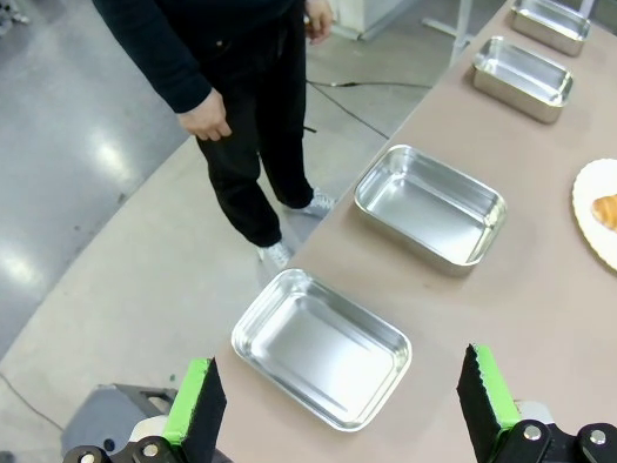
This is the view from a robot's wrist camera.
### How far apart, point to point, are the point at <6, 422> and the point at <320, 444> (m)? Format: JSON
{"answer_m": 1.63}

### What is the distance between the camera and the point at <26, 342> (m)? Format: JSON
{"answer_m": 1.50}

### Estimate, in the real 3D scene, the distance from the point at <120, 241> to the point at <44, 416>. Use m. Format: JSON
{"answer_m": 0.80}

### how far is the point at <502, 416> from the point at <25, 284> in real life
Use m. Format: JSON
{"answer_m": 2.05}

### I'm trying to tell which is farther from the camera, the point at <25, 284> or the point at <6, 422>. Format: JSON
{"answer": "point at <25, 284>"}

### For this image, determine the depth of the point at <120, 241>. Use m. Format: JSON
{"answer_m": 1.70}

